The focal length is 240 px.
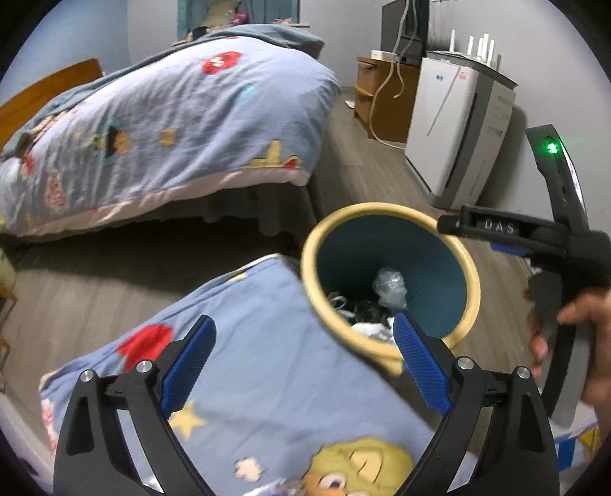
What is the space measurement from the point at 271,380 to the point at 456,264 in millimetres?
317

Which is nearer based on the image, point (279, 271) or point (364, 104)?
point (279, 271)

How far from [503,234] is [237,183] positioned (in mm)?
329

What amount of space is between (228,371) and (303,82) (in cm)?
39.8

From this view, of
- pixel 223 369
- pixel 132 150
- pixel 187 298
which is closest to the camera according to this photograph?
pixel 223 369

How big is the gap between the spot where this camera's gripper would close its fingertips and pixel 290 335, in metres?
0.145

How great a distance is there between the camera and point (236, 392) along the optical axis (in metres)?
0.216

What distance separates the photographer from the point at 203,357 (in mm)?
92

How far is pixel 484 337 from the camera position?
1.551 feet

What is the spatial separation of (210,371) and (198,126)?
1.221 feet

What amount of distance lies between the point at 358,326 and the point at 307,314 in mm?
150

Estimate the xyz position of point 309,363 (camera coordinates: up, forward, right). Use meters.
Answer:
(-0.123, 0.240, 0.004)

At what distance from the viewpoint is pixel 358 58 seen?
1.160 m

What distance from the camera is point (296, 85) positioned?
28.1cm

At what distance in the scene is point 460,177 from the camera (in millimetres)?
711

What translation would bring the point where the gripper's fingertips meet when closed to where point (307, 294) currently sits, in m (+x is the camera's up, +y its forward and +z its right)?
(-0.014, 0.142, 0.002)

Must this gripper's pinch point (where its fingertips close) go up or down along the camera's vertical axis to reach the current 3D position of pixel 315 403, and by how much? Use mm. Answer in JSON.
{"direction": "down", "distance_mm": 124}

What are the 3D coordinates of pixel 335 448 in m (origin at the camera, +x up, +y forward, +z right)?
(-0.200, 0.177, 0.030)

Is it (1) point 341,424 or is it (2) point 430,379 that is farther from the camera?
(1) point 341,424

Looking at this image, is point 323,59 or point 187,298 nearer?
point 187,298

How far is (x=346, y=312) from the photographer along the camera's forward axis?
0.406m

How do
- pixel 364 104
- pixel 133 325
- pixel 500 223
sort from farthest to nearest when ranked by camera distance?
pixel 364 104 > pixel 133 325 > pixel 500 223

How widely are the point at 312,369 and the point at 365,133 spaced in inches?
56.72

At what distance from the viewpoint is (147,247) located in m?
0.655

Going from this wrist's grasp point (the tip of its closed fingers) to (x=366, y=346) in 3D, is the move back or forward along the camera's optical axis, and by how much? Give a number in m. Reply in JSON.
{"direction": "forward", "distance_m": 0.094}

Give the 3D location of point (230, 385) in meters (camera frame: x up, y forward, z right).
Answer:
(-0.147, 0.221, -0.083)

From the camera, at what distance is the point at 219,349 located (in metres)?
0.247
